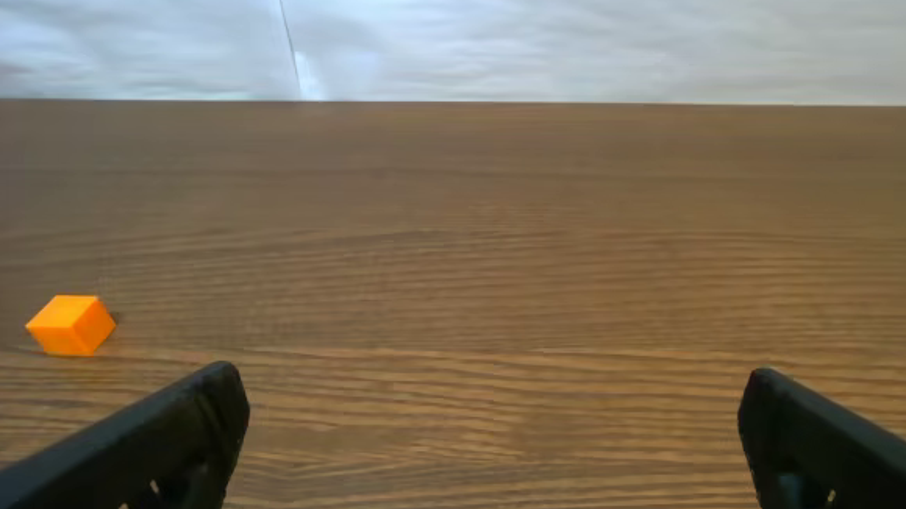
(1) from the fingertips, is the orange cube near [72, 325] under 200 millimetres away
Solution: No.
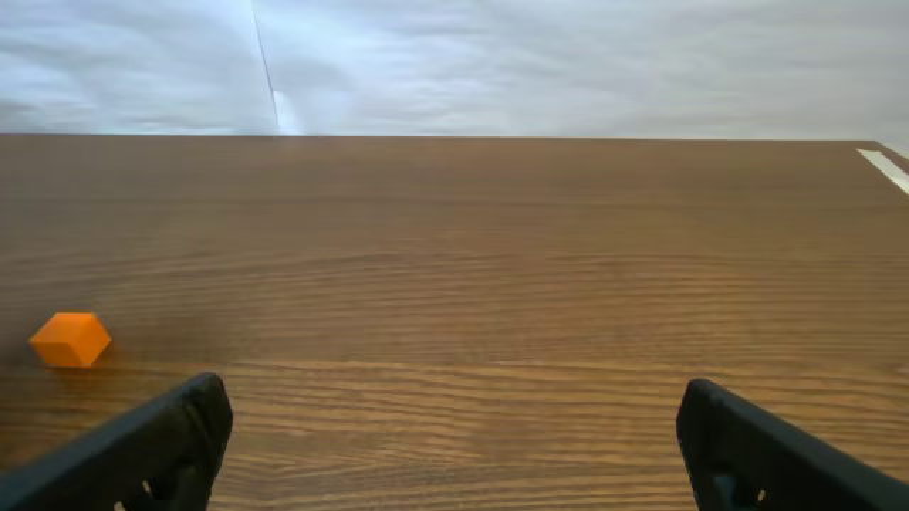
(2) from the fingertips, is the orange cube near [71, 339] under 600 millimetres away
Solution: Yes.
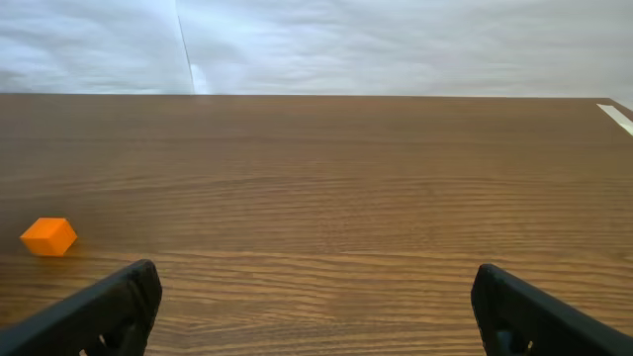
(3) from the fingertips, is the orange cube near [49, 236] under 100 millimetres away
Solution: No.
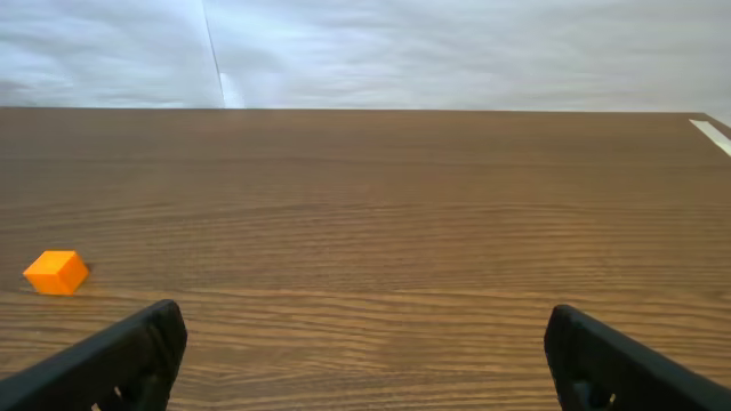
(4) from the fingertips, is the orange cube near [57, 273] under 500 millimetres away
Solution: Yes.
